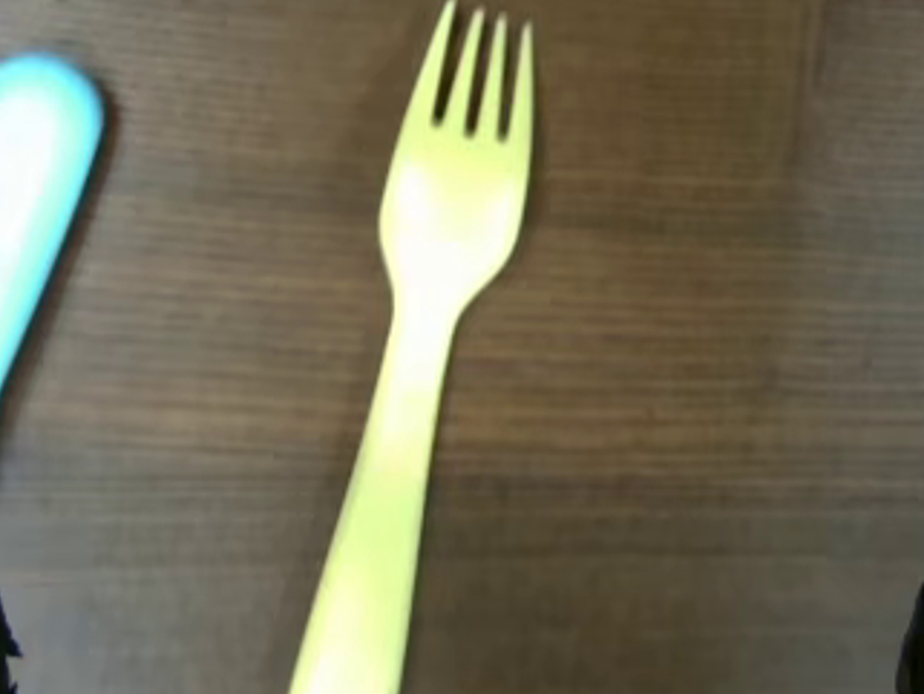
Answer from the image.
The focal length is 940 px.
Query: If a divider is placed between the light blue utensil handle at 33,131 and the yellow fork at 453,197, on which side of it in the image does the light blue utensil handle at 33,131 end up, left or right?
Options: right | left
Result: left
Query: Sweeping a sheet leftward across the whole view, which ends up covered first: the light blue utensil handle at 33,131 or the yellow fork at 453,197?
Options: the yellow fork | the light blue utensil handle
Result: the yellow fork
